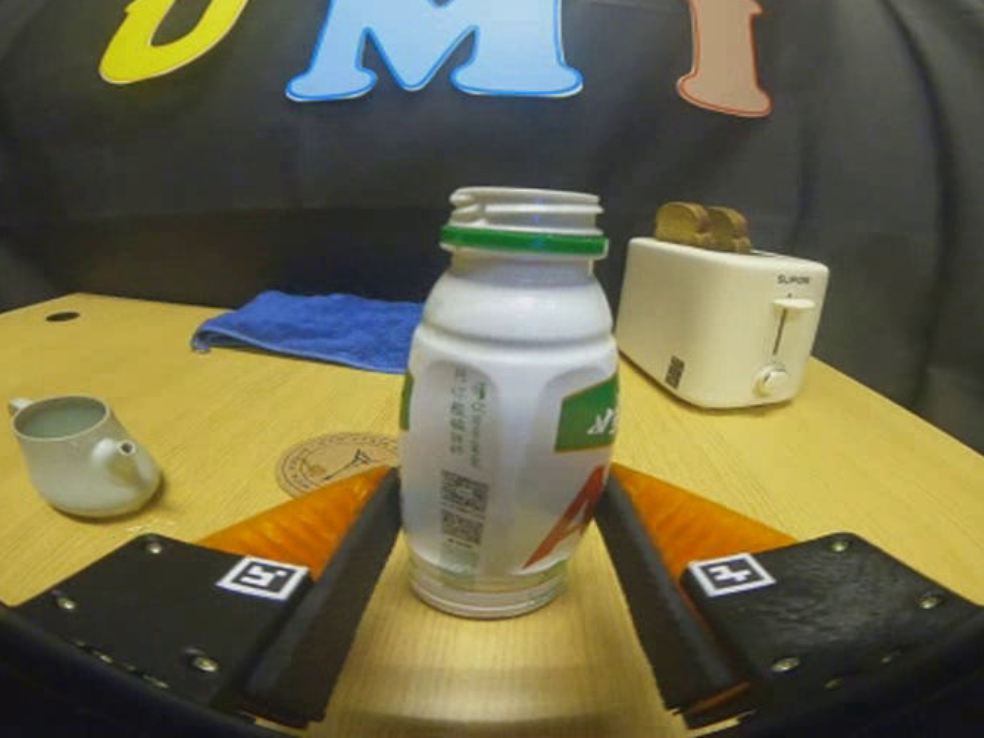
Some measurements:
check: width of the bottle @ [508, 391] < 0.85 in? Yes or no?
No.
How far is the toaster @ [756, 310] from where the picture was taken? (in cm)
32.5 cm.
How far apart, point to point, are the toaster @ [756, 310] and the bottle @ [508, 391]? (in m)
0.303 m.
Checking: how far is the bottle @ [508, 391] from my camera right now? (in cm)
10.3 cm.
